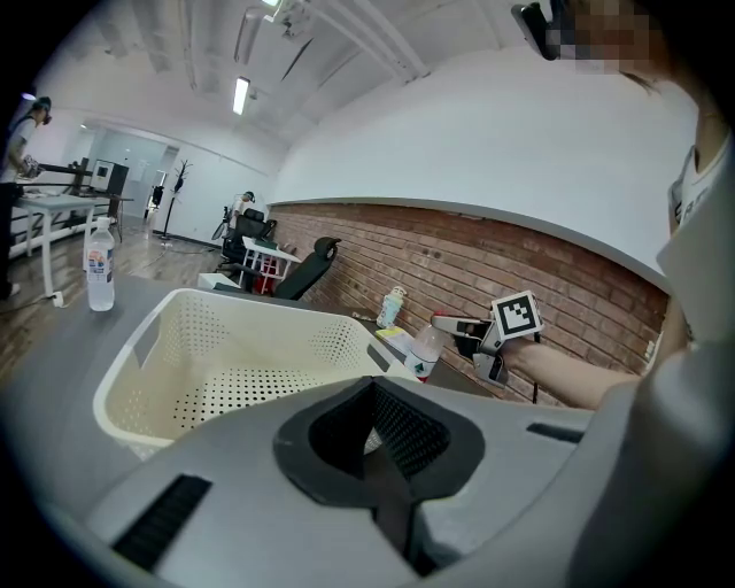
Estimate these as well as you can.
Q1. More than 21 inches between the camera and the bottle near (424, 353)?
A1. nope

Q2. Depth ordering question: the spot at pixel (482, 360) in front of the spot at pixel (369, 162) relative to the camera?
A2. yep

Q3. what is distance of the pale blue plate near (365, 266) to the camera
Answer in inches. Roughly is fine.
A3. not in view

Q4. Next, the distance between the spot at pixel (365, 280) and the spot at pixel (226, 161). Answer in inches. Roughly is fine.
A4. 184

